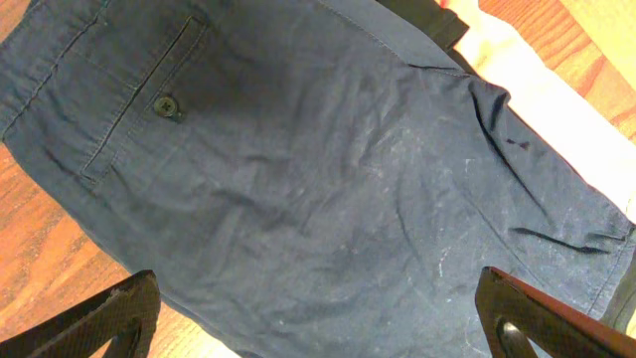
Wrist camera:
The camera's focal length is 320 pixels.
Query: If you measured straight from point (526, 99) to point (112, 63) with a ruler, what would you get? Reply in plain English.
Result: The distance from point (526, 99) to point (112, 63) is 13.7 in.
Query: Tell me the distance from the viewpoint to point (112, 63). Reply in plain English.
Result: From the lens, point (112, 63) is about 9.3 in away.
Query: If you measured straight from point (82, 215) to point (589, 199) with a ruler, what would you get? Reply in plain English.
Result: Going straight from point (82, 215) to point (589, 199) covers 16.5 in.
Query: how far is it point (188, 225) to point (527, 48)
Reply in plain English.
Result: Point (527, 48) lies at a distance from point (188, 225) of about 13.2 in.
